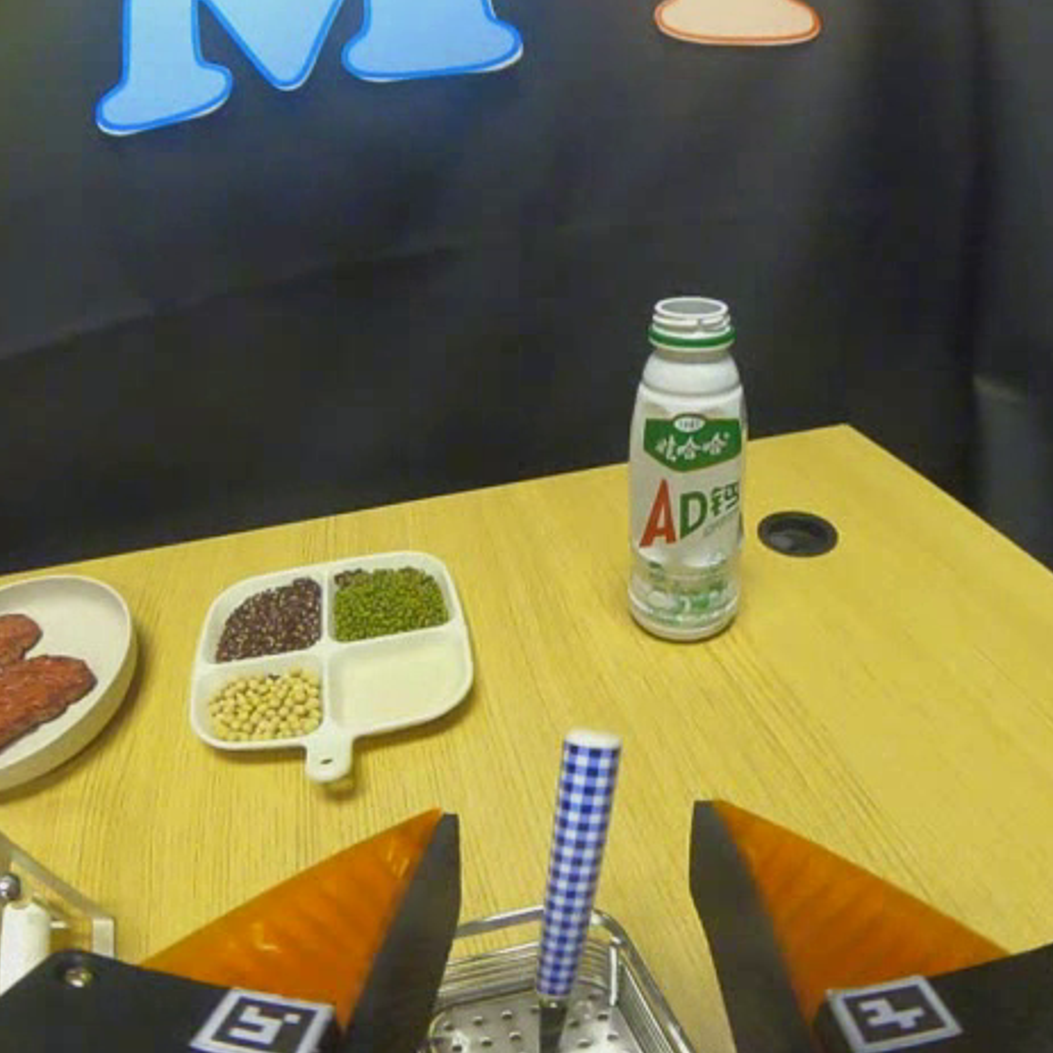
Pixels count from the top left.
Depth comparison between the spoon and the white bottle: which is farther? The white bottle
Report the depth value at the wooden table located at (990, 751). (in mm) Around 284 mm
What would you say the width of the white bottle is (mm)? Around 52 mm
